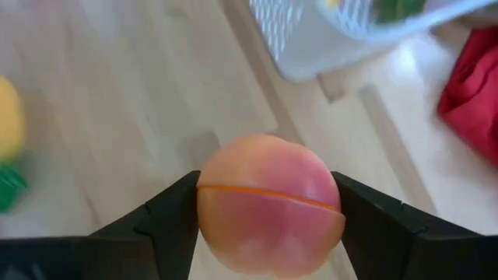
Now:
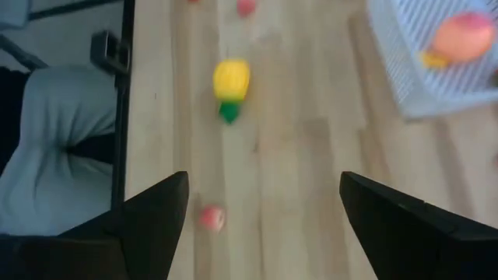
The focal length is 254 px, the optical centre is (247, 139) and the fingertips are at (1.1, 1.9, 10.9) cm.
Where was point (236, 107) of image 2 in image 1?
[9, 176]
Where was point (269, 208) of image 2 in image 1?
out of view
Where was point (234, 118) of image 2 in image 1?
[15, 198]
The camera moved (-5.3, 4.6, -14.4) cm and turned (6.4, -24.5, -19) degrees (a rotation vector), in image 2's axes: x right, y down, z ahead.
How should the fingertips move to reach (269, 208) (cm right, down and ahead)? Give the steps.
In image 1: out of view, so can't triangulate
Depth by eye ~ 29.8 cm
Right of the camera = (x - centre x) * depth / focal length = (269 - 247) * 29.8 / 254 = 2.6 cm
Down from the camera = (y - centre y) * depth / focal length = (208 - 139) * 29.8 / 254 = 8.1 cm
From the fingertips = (right, down, depth) - fingertips = (2.6, 8.1, 29.8) - (1.1, 1.9, 10.9) = (1.5, 6.2, 18.9) cm
Is that point where the fingertips would close? no
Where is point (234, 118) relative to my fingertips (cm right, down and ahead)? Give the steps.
In image 1: (15, 198)
Lens distortion: small
Without the rotation = (15, 198) rotated by (-6.4, 24.5, 19) degrees = (153, 164)
Shift in x = 153 - 234 = -81 px
Pixels from centre = 153 - 247 = -94 px
Depth = (focal length * move right - pixels from centre * move ahead) / shift = (254 * (-5.3) - (-94) * (-14.4)) / (-81) = (-1346.2 - 1353.6) / (-81) = -2699.8 / (-81) = 33.3 cm
Right of the camera = (x - centre x) * depth / focal length = (234 - 247) * 33.3 / 254 = -1.7 cm
Down from the camera = (y - centre y) * depth / focal length = (118 - 139) * 33.3 / 254 = -2.8 cm
From the fingertips = (right, down, depth) - fingertips = (-1.7, -2.8, 33.3) - (1.1, 1.9, 10.9) = (-2.8, -4.7, 22.4) cm
Is that point where the fingertips would close? no
